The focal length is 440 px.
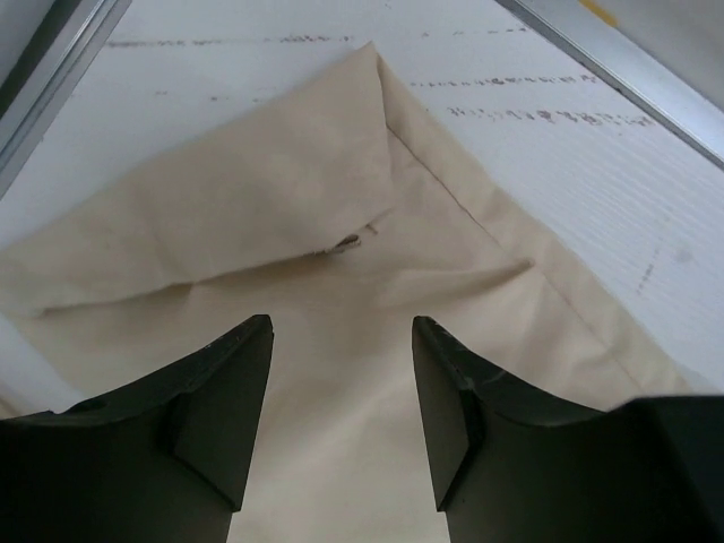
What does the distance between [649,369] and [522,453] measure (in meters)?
0.214

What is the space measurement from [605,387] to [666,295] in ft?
0.186

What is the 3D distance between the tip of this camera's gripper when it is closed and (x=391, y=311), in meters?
0.075

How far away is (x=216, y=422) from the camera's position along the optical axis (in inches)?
3.69

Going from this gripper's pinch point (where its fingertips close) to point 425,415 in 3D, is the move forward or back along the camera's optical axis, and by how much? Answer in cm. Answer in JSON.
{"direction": "back", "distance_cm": 2.2}

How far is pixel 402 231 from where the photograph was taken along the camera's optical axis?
22.0cm

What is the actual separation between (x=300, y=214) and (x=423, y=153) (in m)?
0.068

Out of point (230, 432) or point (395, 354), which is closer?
point (230, 432)

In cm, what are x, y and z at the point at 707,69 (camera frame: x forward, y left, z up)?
(22.6, -17.6, 10.7)

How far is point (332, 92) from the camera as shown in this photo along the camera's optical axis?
21.7cm

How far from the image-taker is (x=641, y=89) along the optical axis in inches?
8.91

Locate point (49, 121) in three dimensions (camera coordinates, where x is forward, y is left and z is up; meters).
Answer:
(0.219, 0.158, 0.078)

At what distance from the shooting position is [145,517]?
0.067 meters

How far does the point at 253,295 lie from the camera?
8.66 inches

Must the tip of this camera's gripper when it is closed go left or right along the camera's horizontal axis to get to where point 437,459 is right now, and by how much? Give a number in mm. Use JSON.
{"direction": "right", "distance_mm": 24}

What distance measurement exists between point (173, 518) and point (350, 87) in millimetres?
199

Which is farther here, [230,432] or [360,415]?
[360,415]

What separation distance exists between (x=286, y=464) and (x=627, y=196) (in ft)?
0.727

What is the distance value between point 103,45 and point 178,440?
225 mm

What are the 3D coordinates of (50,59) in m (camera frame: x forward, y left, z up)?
(0.218, 0.157, 0.109)

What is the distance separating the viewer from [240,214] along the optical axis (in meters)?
0.219

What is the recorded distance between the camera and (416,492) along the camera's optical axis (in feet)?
0.740

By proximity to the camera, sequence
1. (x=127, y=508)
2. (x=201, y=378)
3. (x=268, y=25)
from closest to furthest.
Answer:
(x=127, y=508) < (x=201, y=378) < (x=268, y=25)

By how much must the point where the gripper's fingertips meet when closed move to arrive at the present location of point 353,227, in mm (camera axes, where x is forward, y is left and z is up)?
(70, 0, 41)

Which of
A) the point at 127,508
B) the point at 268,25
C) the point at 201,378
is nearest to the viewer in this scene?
the point at 127,508

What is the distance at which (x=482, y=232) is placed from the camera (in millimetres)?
222

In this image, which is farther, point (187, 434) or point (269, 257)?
point (269, 257)
